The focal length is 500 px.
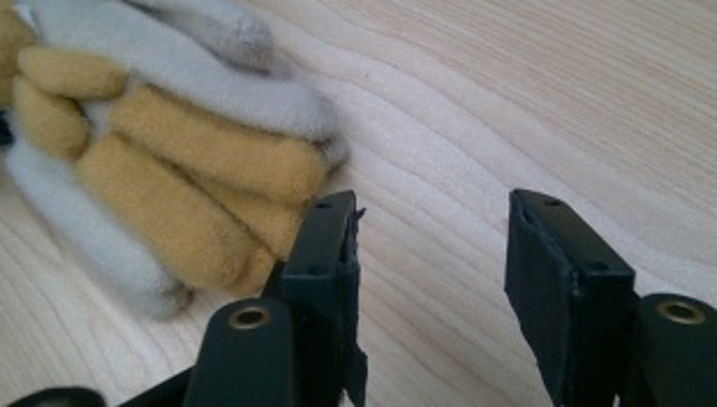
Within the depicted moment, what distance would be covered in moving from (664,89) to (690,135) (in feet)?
0.063

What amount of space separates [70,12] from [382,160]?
0.360ft

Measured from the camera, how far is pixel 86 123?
0.158m

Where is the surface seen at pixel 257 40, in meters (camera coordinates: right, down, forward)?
(-0.032, -0.052, 0.163)

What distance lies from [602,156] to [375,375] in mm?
98

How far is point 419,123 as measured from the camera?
17.3 centimetres

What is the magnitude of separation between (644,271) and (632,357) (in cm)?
8.6

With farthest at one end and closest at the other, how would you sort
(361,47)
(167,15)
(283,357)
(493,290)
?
(361,47), (167,15), (493,290), (283,357)

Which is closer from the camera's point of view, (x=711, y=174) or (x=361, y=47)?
(x=711, y=174)

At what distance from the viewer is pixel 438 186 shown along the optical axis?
0.161 m

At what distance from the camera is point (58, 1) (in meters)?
0.165

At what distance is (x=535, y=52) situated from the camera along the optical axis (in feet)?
0.585

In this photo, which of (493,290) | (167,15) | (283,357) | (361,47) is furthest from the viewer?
(361,47)

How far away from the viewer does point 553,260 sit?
0.244ft

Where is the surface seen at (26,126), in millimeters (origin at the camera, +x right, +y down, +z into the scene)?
(-98, -23, 155)

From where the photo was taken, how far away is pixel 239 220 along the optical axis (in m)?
0.156

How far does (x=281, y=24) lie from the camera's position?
20.5cm

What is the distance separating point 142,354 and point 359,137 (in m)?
0.096

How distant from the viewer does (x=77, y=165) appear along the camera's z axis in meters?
0.157

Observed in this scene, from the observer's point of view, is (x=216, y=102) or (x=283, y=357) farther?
(x=216, y=102)

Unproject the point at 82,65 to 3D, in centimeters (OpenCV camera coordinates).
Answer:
(-8.2, -4.1, 15.4)

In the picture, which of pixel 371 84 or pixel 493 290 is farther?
pixel 371 84

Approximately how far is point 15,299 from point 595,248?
17.6cm
